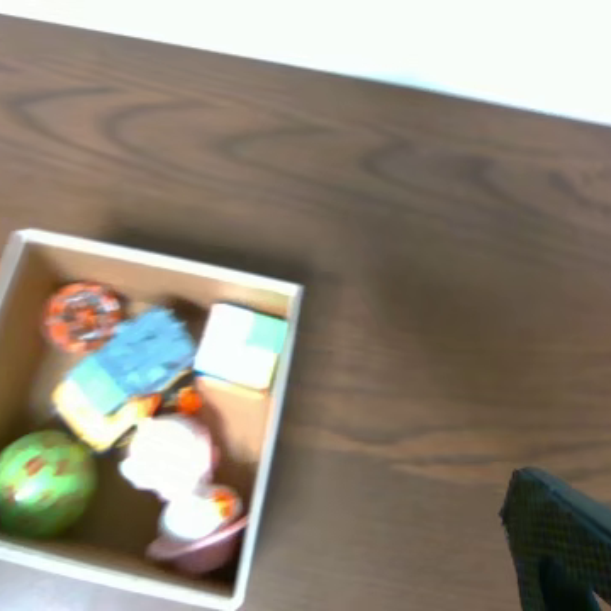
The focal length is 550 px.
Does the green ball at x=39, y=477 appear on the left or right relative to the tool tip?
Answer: left
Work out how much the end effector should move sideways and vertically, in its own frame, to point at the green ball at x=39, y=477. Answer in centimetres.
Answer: left by 12.8 centimetres, then down by 17.3 centimetres
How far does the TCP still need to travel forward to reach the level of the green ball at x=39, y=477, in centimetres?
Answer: 19.6 centimetres
